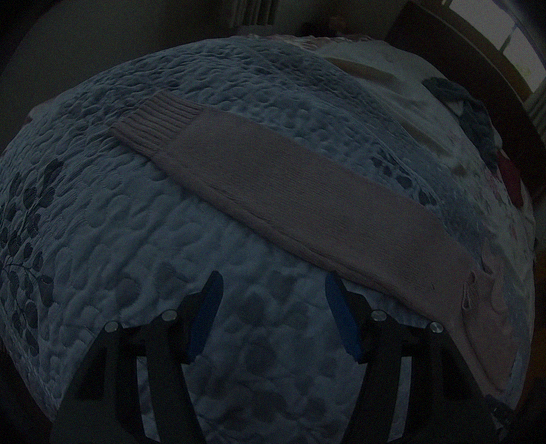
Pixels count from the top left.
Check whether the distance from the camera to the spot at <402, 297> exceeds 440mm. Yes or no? No.
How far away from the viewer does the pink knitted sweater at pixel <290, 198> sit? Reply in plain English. The z-distance from the camera to the pink knitted sweater at pixel <290, 198> is 193mm.
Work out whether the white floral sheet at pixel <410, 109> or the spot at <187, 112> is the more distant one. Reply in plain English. From the camera's viewpoint, the farther of the white floral sheet at pixel <410, 109> and the spot at <187, 112> is the white floral sheet at pixel <410, 109>.
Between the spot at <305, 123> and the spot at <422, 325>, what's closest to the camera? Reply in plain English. For the spot at <305, 123> versus the spot at <422, 325>, closer to the camera is the spot at <422, 325>.
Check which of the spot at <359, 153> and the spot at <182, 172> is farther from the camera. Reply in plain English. Depth comparison of the spot at <359, 153> and the spot at <182, 172>: the farther is the spot at <359, 153>.
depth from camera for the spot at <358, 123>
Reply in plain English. The spot at <358, 123> sits 279mm from the camera.
